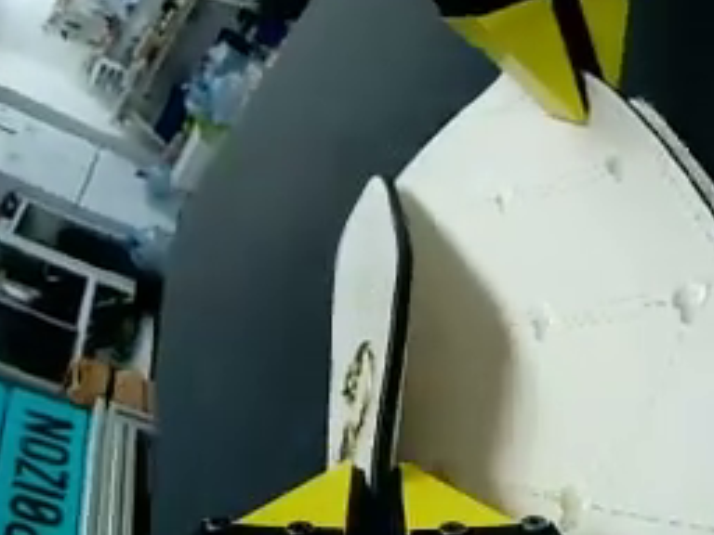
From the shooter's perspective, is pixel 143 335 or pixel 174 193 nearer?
pixel 143 335

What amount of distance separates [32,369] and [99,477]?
2.50 metres

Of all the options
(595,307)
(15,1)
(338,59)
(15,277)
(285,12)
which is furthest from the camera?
(15,1)

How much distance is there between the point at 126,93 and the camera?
4.48 m

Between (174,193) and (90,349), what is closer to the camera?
(90,349)

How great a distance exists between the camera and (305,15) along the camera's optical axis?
620 millimetres

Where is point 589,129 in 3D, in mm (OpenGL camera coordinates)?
(61, 36, -143)

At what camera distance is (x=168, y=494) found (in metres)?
0.45

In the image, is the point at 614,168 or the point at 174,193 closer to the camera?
the point at 614,168

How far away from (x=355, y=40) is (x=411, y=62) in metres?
0.12

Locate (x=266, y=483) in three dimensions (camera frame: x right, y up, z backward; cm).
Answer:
(-5.3, -12.5, -32.3)

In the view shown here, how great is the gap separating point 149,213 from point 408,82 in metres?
4.11

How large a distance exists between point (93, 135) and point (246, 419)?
4703 mm

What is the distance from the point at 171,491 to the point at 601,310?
16.95 inches

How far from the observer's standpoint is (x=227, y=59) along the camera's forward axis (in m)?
3.79

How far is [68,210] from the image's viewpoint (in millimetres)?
3722

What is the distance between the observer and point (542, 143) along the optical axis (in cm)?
15.7

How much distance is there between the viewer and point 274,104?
1.916 feet

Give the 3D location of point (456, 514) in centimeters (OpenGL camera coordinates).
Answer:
(1.6, -4.1, -9.2)

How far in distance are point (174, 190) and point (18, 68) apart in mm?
1956

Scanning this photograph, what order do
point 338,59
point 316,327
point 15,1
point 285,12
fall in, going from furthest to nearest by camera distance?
point 15,1 > point 285,12 > point 338,59 > point 316,327

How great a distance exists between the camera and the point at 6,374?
8.248 feet

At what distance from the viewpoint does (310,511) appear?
98mm
